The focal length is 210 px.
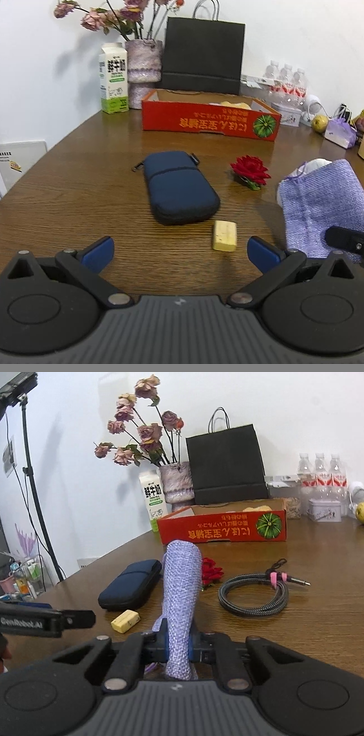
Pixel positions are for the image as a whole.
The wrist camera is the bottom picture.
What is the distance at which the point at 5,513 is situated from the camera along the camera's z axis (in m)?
1.726

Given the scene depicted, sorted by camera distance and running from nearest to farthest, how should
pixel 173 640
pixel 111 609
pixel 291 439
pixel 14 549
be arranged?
1. pixel 173 640
2. pixel 111 609
3. pixel 291 439
4. pixel 14 549

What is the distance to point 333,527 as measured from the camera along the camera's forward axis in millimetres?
470

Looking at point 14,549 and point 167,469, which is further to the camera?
point 14,549

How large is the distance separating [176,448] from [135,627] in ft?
2.533

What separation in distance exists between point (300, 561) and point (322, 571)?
0.051 meters

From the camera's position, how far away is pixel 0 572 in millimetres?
1716

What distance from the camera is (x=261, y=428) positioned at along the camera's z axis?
0.630m

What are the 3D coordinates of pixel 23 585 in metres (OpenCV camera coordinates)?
(-1.449, 0.250, 1.480)

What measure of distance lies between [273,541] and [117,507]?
838mm

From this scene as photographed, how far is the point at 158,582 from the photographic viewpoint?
1.142ft

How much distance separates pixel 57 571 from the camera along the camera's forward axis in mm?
848

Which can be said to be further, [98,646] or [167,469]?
[167,469]

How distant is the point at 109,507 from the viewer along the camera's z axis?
3.467 ft

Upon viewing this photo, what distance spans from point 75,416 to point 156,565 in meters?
1.177

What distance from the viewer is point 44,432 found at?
1.061 meters

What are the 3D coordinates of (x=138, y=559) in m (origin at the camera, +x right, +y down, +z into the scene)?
(-0.107, 0.011, 0.507)
